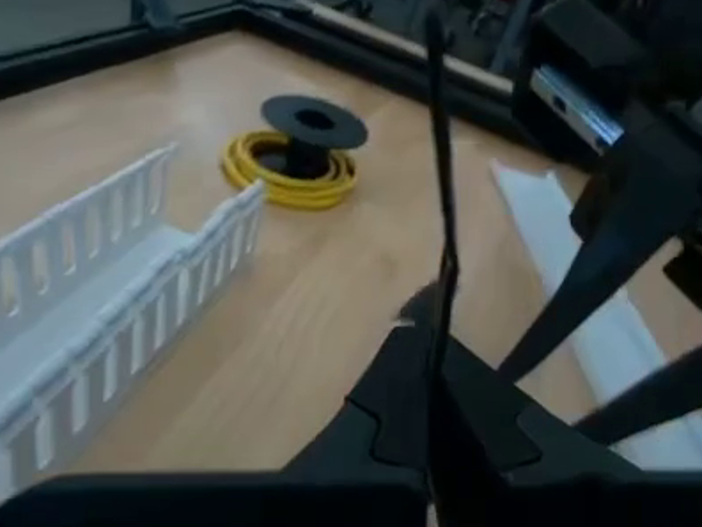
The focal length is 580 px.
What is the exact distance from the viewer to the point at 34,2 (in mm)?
2385

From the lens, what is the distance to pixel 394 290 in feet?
1.00

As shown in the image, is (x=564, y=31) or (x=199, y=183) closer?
(x=564, y=31)

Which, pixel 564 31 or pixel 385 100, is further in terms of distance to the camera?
pixel 385 100

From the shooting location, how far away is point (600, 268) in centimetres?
15.5

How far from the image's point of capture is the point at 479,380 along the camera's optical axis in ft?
0.27

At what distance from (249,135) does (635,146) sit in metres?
0.27

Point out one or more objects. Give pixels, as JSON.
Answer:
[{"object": "ziptie", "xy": [444, 169]}]

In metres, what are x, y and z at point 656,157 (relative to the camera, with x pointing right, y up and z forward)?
(0.084, 0.029, 0.153)

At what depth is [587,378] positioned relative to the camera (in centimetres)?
28.5

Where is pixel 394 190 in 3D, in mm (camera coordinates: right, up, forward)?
(30, 49, 388)

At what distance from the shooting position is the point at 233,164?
35.6cm

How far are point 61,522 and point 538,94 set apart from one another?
194mm

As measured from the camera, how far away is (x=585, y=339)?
30.9 cm

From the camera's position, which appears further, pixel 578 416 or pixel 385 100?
pixel 385 100

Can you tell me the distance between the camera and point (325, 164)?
371mm

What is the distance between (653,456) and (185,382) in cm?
20.7

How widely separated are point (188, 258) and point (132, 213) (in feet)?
0.19
